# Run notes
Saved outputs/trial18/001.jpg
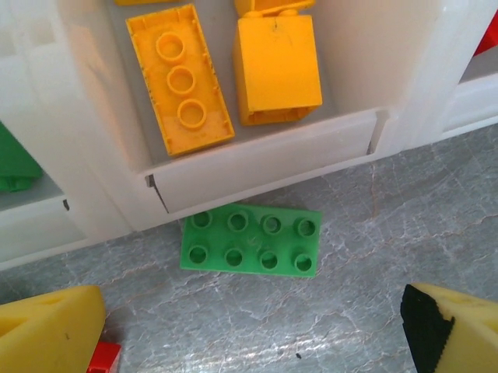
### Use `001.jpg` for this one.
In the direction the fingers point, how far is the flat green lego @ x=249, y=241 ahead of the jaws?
Approx. 4.6 cm.

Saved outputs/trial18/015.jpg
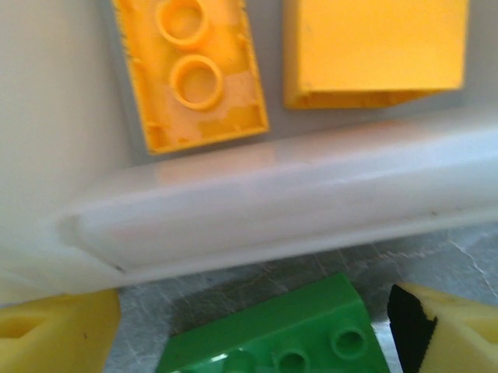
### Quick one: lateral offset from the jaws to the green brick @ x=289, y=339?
Right by 1.1 cm.

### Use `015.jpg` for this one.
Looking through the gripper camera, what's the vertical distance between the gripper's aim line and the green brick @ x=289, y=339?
Down by 0.1 cm.

